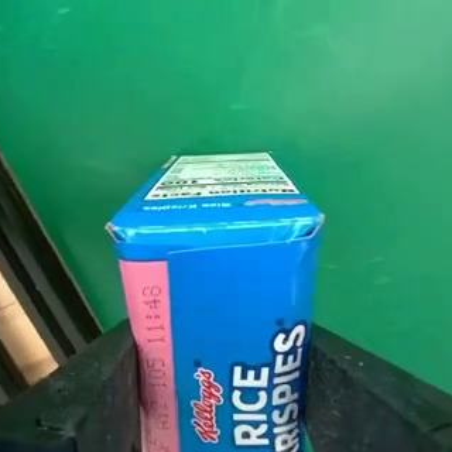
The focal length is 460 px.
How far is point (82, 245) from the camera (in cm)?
23.2
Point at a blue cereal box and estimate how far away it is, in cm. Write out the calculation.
Location: (213, 230)
Opposite edges: (133, 330), (308, 330)
Size in pixels = 308 − 133 = 175 px
Actual size ≈ 3.7 cm
Distance from the camera = focal length × actual size / size in pixels = 460 × 3.7 / 175 = 9.7 cm
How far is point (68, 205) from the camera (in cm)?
22.5
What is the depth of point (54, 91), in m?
0.206
